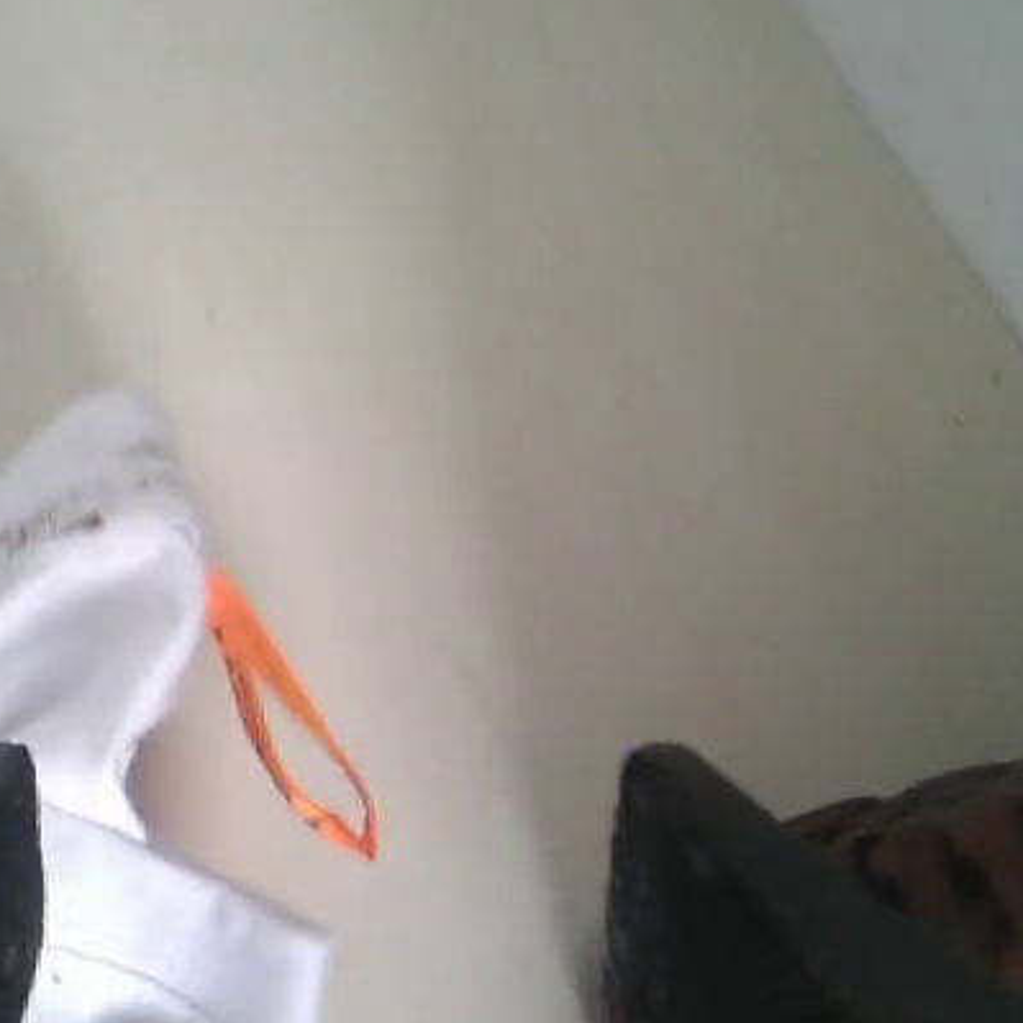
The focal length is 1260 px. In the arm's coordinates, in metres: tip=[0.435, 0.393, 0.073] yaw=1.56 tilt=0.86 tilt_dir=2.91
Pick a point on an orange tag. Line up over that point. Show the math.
Orange tag: at (252, 655)
Going straight down, the gripper lands at: (163, 940)
Offset right in the picture ≈ 0.016 m
Offset up in the picture ≈ 0.053 m
Picture right, in the arm's axes = (cos(yaw), sin(yaw)) = (cos(1.56), sin(1.56)) = (0.011, 1.000)
Picture up, in the arm's axes = (-sin(yaw), cos(yaw)) = (-1.000, 0.011)
Move = offset right × picture right + offset up × picture up = 0.016 × (0.011, 1.000) + 0.053 × (-1.000, 0.011) = (-0.053, 0.017) m
New position = tip + move = (0.435, 0.393) + (-0.053, 0.017) = (0.382, 0.410) m
Distance to move = √((-0.053)² + 0.017²) = 0.056 m
Lined up before the move (within 0.02 m)? 0.056 ≥ 0.02, so no
